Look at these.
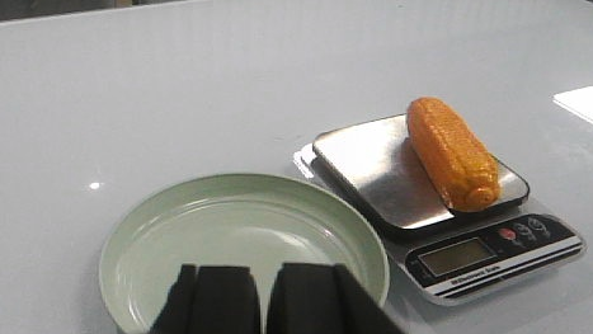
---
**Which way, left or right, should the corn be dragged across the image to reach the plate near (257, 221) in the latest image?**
left

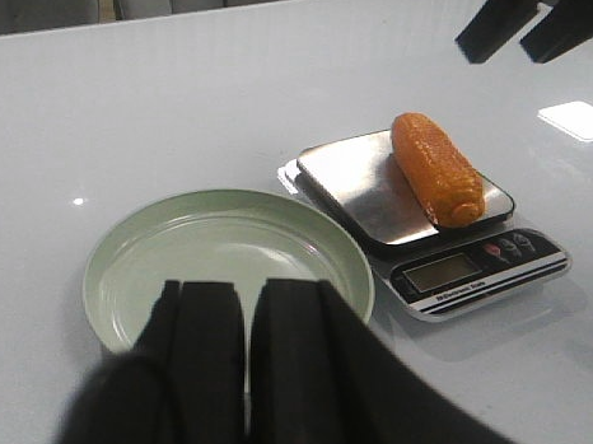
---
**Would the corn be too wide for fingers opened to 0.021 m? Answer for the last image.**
yes

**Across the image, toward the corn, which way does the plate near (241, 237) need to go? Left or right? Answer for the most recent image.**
right

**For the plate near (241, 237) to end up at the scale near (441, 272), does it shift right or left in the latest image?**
right

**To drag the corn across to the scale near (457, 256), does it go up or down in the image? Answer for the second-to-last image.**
down

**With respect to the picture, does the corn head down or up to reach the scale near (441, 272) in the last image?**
down

